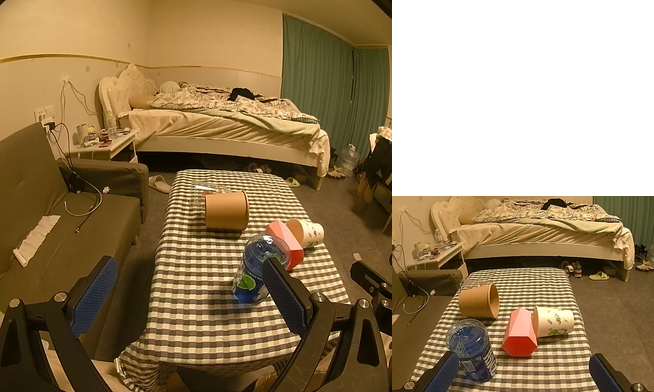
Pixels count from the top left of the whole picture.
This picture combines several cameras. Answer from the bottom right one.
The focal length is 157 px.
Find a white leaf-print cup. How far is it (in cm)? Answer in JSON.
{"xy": [554, 322], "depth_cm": 31.2}
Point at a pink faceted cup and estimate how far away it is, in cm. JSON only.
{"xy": [521, 333], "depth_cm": 28.3}
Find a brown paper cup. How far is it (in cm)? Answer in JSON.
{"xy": [479, 304], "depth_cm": 35.8}
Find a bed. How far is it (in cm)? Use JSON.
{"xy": [545, 237], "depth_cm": 136.1}
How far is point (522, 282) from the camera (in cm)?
54.3
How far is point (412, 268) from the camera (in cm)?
104.9
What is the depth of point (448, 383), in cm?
8.3
